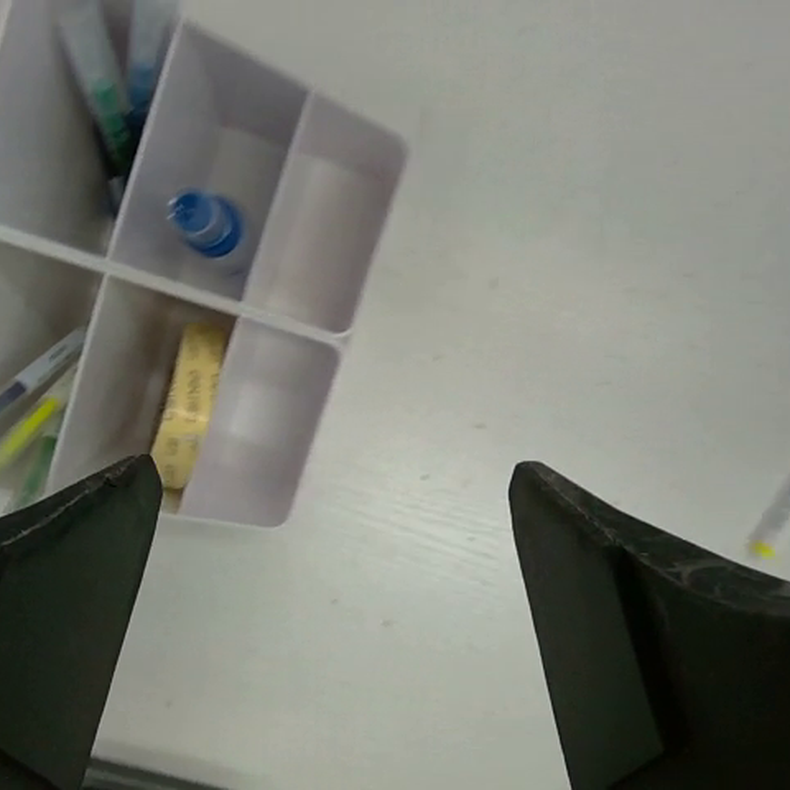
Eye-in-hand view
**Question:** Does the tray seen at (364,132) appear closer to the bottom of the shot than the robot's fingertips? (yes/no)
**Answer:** No.

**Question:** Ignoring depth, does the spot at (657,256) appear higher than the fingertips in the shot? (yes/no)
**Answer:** Yes.

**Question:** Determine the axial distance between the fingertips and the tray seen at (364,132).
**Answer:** About 188 millimetres.

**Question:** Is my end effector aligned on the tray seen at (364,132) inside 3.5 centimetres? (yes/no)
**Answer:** Yes.

